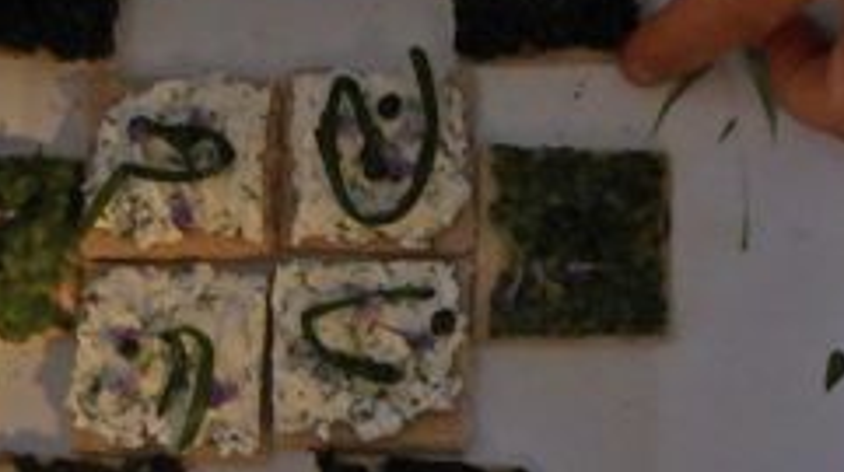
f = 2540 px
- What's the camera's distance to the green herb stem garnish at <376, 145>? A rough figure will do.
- It's roughly 64 cm from the lens.
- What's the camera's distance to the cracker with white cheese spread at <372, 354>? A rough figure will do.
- It's roughly 63 cm from the lens.
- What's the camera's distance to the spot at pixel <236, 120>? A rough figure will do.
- It's roughly 64 cm from the lens.
